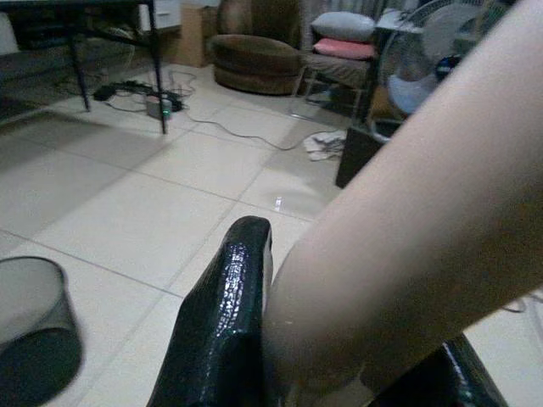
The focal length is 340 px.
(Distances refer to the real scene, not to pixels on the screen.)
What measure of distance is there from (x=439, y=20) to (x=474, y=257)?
138.4 cm

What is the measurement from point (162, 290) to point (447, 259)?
1078 millimetres

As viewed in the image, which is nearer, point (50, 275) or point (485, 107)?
point (485, 107)

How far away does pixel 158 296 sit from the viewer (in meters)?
1.03

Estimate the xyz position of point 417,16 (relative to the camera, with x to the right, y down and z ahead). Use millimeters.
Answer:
(517, -661, 1195)

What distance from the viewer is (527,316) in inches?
43.01

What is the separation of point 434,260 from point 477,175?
1.8 centimetres

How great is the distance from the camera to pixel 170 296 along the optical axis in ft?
3.39

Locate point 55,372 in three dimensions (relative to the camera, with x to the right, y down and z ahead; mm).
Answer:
(-491, 386, 790)

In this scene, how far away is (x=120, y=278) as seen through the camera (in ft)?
3.53

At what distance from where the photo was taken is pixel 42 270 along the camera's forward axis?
81.6 cm

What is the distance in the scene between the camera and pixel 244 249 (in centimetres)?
7.5

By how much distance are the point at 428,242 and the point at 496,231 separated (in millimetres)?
12

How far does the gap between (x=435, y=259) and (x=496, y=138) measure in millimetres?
25

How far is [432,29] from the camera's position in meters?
1.18

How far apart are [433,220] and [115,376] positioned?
0.97 meters

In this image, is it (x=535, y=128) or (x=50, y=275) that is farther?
(x=50, y=275)

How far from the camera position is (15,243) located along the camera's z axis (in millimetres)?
1167

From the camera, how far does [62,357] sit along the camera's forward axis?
80.4 cm

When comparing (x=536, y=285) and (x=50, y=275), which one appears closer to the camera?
(x=536, y=285)

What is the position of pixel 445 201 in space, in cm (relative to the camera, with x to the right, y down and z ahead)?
(3.3, 0.0, 6.4)
